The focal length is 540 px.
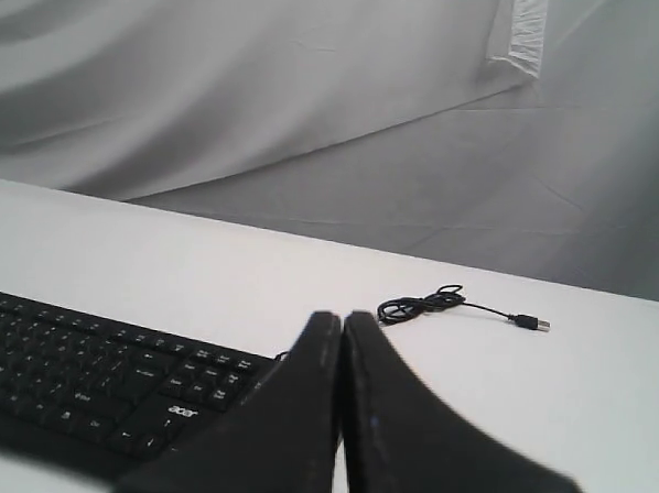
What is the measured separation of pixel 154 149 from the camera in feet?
3.91

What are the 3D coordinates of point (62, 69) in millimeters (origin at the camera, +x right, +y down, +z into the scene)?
(-570, -378, 1163)

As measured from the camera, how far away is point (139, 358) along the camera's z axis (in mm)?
443

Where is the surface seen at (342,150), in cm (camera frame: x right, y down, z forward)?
(2.6, -19.6, 109.4)

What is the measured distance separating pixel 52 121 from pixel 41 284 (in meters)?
0.78

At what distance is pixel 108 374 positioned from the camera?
0.42 m

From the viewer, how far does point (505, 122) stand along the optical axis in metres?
0.97

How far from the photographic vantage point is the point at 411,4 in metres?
0.95

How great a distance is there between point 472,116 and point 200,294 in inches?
24.96

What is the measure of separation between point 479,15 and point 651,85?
30.0 centimetres

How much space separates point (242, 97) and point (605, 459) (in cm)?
92.2

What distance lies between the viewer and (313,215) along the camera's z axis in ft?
3.85

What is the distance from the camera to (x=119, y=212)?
2.623 ft

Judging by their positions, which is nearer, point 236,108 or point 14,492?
point 14,492

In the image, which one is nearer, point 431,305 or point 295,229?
point 431,305

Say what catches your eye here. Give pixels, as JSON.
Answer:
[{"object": "coiled cable", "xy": [423, 306]}]

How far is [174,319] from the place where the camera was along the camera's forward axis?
1.783 feet

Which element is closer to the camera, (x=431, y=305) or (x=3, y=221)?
(x=431, y=305)
